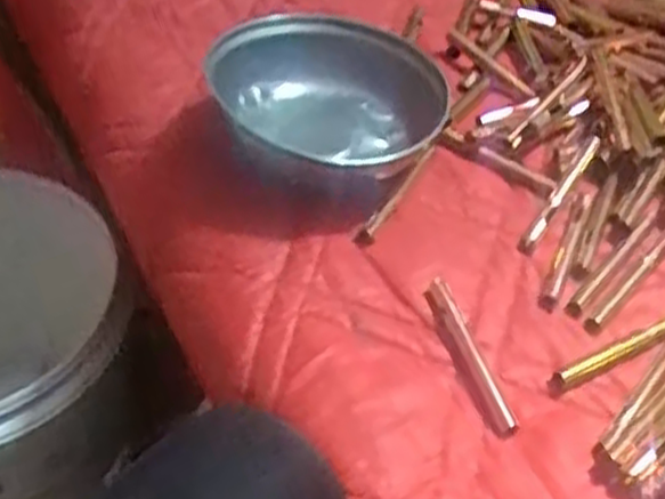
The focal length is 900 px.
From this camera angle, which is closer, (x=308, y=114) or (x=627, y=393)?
(x=627, y=393)

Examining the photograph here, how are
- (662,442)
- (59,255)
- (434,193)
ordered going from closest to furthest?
(662,442) < (434,193) < (59,255)

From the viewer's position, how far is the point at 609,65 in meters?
0.592

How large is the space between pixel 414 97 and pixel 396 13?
108mm

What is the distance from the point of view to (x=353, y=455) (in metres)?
0.400

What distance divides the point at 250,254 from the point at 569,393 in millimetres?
181

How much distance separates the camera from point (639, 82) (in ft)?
1.916

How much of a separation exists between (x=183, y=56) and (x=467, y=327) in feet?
0.885

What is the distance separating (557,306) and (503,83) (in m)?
0.187

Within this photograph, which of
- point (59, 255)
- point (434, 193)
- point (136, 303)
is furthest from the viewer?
point (59, 255)

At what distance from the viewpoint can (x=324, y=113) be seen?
0.555 m

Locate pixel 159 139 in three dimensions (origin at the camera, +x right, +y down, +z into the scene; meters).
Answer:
(-0.111, -0.070, 0.574)

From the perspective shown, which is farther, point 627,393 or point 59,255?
point 59,255

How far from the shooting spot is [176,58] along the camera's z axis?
593 millimetres

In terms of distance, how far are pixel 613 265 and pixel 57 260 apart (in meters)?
0.610

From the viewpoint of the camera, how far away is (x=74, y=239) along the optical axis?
908mm

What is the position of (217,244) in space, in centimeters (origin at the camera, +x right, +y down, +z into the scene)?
(-6.4, -0.3, 49.6)

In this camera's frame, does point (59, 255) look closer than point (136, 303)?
No

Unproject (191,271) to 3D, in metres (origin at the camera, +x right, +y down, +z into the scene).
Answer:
(-0.077, 0.012, 0.492)

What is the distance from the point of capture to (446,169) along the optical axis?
0.532m

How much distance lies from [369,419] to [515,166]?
201 mm

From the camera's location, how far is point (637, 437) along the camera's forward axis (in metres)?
0.413

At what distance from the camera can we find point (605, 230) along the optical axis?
51.2cm
